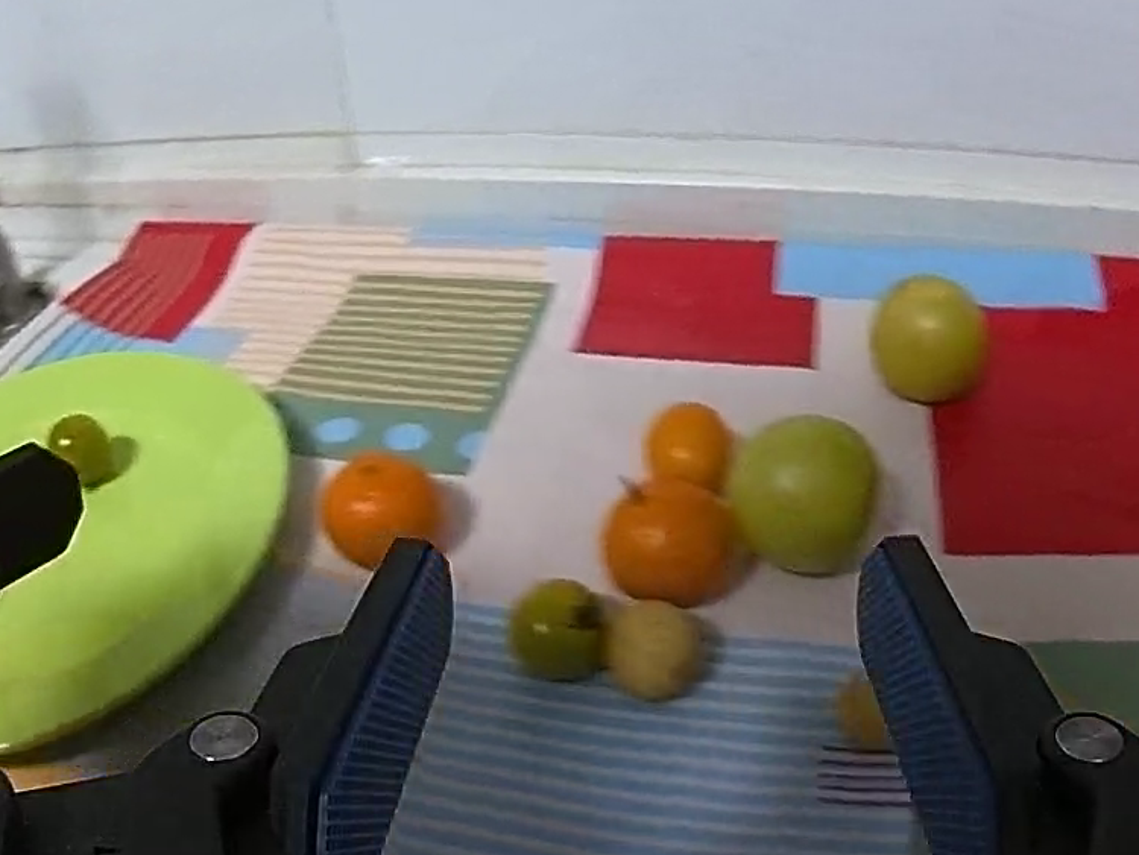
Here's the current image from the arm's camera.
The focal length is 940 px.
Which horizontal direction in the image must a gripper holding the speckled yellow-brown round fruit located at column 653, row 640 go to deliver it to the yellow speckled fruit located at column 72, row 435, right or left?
left

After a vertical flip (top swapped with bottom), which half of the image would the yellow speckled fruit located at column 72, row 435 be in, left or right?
left

